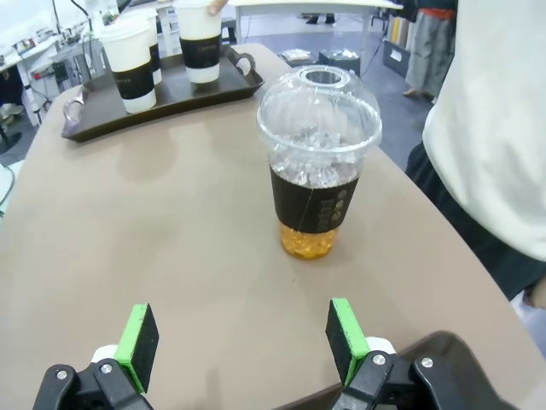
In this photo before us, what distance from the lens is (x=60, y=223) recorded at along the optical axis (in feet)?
1.12

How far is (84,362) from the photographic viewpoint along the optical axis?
0.738ft

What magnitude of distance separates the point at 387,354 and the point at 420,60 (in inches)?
108.90

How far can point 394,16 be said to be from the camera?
2.52m

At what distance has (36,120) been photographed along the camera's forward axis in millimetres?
2222

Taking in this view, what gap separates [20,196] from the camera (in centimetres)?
38.2

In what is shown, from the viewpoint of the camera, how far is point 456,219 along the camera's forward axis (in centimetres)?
43.3

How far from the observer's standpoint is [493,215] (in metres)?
0.35

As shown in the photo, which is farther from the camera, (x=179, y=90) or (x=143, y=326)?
(x=179, y=90)

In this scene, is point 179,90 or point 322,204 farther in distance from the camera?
point 179,90

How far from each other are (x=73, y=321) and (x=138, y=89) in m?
0.40

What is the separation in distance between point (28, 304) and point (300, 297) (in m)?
0.30

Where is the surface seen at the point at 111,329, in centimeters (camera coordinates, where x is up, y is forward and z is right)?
(-10.9, 25.0, -15.2)

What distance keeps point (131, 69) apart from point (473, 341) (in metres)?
0.59

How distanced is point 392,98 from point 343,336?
8.796 feet

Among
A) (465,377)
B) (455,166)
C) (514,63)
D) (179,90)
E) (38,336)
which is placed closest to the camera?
(465,377)

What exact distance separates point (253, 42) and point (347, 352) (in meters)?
4.01

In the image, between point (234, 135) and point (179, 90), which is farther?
point (179, 90)

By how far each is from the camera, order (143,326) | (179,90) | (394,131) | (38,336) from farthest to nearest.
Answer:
(394,131) > (179,90) > (38,336) > (143,326)

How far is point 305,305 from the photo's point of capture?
0.890ft

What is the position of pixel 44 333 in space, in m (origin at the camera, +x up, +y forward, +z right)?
(-0.123, 0.240, -0.235)

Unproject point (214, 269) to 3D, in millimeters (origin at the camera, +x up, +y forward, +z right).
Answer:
(-55, 298, -58)

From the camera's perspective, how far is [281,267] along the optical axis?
0.30 m
